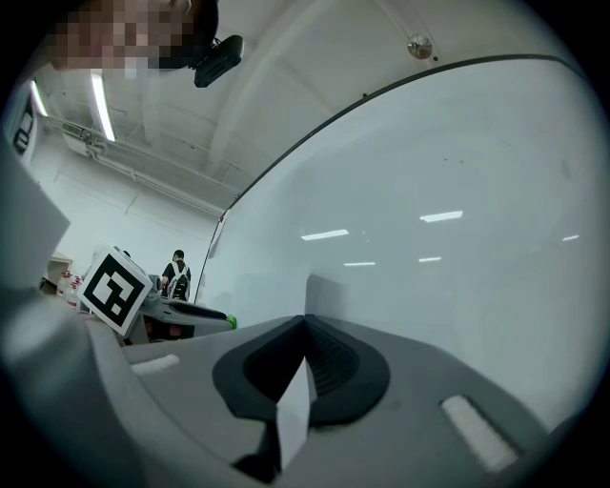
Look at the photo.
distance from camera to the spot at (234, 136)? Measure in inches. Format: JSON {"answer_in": 85.8}
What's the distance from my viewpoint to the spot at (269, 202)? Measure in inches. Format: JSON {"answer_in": 10.2}
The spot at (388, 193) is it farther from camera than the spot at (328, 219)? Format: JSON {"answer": false}
